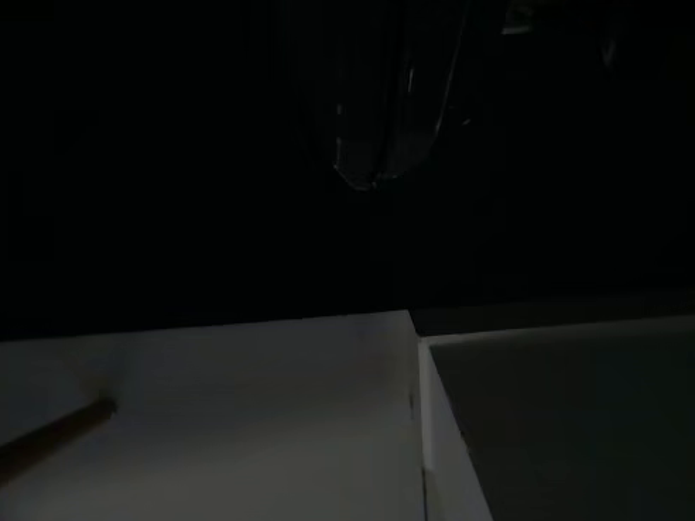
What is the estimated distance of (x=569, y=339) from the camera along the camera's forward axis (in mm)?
559

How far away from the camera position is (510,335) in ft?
1.897

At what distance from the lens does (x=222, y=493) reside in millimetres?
743

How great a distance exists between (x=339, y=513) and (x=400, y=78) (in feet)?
2.521

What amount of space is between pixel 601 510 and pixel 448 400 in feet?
0.551

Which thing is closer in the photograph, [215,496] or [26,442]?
[26,442]

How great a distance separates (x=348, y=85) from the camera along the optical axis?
2.89 inches

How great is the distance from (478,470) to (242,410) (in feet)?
1.348

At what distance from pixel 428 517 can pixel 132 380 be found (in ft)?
1.413

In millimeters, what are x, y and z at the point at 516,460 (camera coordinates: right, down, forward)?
(111, 132, 374)

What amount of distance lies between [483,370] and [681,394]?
15.5 cm

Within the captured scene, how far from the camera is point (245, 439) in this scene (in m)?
0.722

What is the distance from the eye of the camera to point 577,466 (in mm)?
359

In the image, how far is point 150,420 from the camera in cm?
71.6

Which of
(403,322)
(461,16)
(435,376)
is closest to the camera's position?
(461,16)

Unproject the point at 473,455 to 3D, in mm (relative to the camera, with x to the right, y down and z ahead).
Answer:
(85, 132, 385)

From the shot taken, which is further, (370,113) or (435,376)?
(435,376)

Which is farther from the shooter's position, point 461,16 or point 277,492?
point 277,492

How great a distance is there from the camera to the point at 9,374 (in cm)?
69.9

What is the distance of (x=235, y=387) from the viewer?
2.296 feet

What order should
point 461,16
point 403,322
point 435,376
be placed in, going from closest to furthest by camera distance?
point 461,16 → point 435,376 → point 403,322

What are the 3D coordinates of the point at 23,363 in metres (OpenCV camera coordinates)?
(-0.413, 0.131, 0.695)
